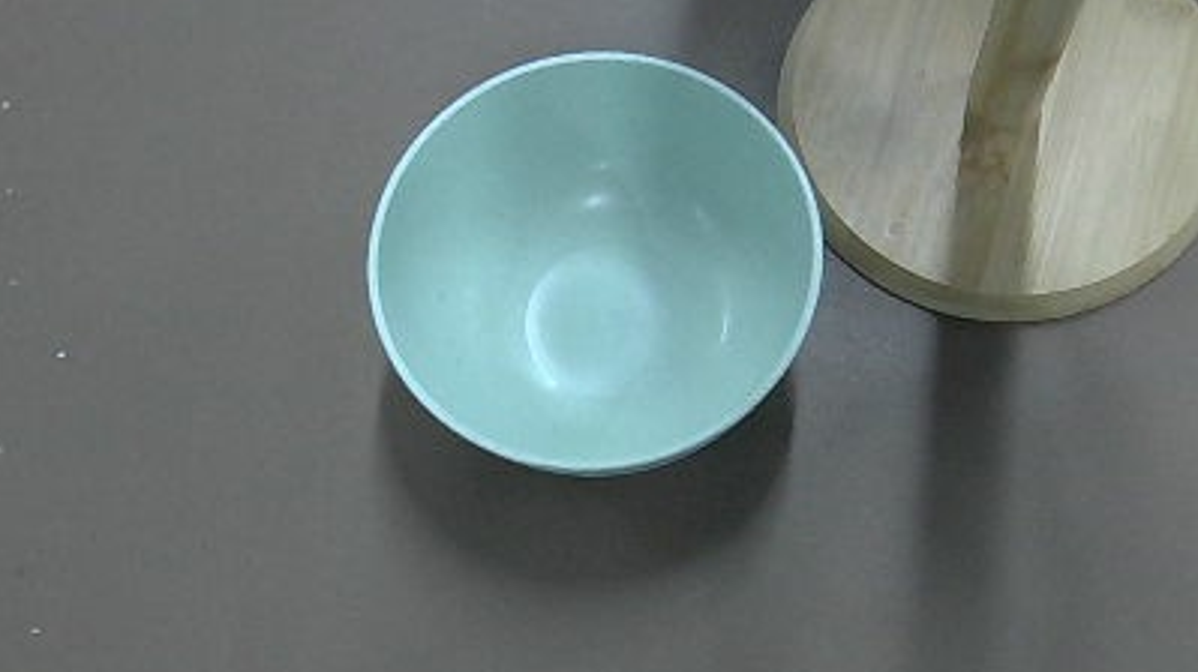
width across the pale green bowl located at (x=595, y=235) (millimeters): 132
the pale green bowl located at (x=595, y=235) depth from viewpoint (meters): 0.453
